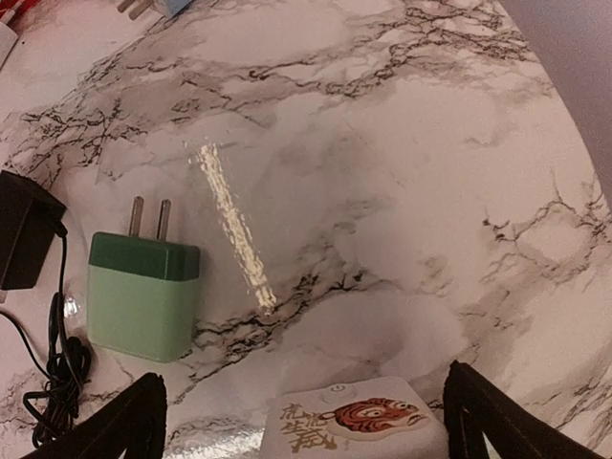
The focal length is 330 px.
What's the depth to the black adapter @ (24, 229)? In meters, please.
0.113 m.
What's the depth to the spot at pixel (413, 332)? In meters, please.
0.130 m.
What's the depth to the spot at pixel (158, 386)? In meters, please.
0.090 m.
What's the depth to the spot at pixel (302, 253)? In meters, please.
0.134 m.
